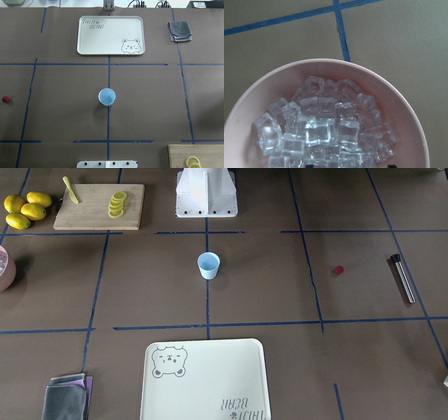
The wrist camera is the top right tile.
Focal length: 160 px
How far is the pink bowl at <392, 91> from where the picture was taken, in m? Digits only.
0.155
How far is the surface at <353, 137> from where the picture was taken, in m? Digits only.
0.184
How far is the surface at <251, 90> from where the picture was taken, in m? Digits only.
0.162
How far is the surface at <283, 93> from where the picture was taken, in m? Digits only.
0.210
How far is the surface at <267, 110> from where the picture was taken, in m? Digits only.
0.207
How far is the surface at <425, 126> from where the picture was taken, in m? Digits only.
0.244
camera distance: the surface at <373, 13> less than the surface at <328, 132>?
No.
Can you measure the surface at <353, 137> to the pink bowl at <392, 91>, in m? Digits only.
0.070
